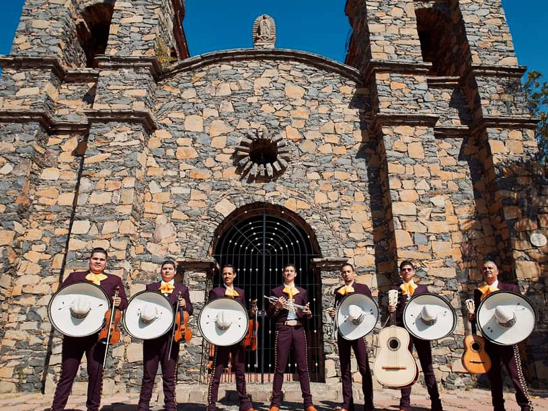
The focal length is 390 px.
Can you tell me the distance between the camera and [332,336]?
22.2 feet

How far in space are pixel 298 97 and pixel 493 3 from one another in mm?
5461

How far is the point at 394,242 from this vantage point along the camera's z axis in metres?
7.01

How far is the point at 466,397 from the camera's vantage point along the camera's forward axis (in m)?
5.72

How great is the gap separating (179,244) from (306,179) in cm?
277

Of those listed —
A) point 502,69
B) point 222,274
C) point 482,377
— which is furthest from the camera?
point 502,69

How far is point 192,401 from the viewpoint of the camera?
17.7ft

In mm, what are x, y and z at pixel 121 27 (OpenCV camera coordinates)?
(-3435, -4025, 8928)

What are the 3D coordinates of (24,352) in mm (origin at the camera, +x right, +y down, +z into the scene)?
(-4275, 2527, 6931)

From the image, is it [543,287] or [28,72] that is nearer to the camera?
[543,287]

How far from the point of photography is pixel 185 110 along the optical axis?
8489 mm

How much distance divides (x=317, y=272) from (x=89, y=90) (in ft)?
20.8

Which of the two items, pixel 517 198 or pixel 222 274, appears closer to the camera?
pixel 222 274

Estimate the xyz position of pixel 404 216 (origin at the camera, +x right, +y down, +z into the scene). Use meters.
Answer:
(2.41, 0.21, 7.14)

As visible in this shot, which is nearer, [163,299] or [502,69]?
[163,299]

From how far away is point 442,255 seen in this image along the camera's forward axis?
6.95m

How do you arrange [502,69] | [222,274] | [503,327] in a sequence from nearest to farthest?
[503,327], [222,274], [502,69]

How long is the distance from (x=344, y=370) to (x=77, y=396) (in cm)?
422

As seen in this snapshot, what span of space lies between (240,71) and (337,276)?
502 centimetres

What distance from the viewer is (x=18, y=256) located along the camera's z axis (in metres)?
7.41

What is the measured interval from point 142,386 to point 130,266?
125 inches

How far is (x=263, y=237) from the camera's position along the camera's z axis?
25.3ft

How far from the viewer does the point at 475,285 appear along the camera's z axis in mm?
7257
